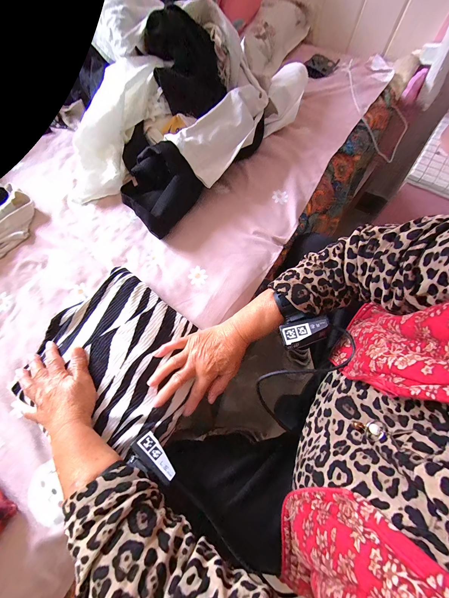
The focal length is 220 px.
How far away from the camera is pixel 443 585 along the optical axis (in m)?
0.12

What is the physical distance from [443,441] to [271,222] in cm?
41.3

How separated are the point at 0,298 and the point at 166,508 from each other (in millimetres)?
485

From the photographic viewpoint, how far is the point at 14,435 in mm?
338

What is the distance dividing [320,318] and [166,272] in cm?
29.1

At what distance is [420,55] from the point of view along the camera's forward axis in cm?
61.5

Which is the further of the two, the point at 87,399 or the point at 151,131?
the point at 151,131

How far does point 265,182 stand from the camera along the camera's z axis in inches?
20.85

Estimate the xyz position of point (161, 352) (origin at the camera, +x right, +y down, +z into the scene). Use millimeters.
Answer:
(-98, 84, 343)

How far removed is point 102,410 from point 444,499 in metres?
0.37

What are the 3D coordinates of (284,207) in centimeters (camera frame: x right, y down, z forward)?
(13.3, -20.3, 48.9)

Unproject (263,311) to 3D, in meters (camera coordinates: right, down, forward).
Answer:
(0.059, 0.019, 0.334)

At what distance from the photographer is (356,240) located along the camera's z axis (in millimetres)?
292

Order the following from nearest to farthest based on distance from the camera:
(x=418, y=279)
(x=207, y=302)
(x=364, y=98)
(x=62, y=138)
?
(x=418, y=279) → (x=207, y=302) → (x=364, y=98) → (x=62, y=138)

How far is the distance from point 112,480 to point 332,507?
0.22m

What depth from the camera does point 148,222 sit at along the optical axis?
427 mm

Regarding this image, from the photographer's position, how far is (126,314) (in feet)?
1.19

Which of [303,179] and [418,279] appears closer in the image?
[418,279]

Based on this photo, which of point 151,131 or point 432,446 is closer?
point 432,446

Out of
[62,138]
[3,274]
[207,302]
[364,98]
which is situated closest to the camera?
[207,302]

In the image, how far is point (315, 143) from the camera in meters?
0.54

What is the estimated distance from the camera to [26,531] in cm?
29.0

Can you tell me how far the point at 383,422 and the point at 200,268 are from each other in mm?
350
